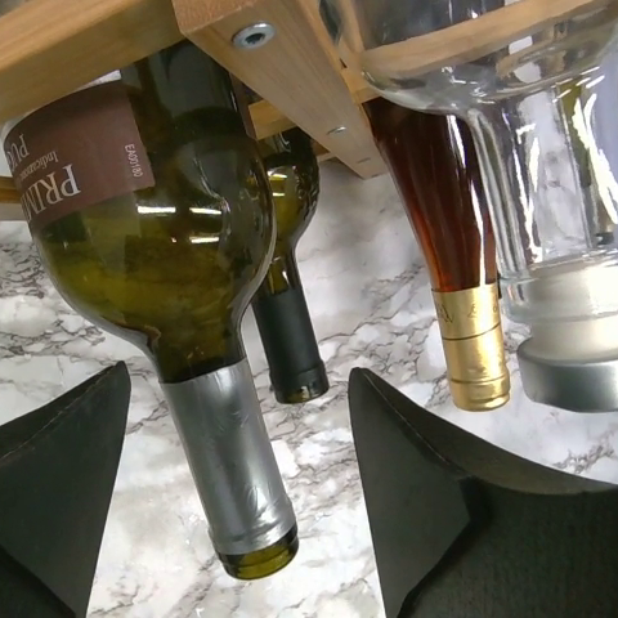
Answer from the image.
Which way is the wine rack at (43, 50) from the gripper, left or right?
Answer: left
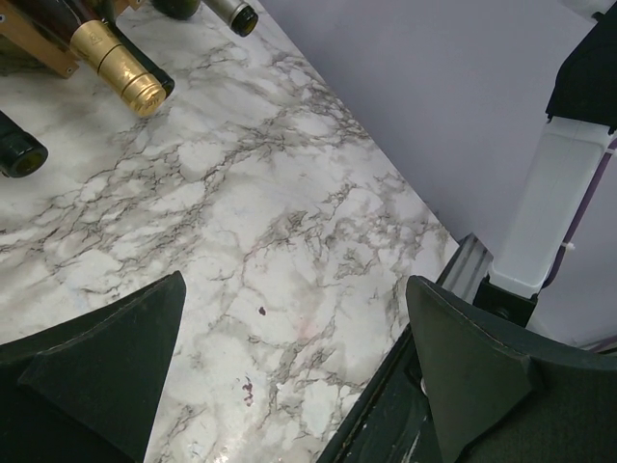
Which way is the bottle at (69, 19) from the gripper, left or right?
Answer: left
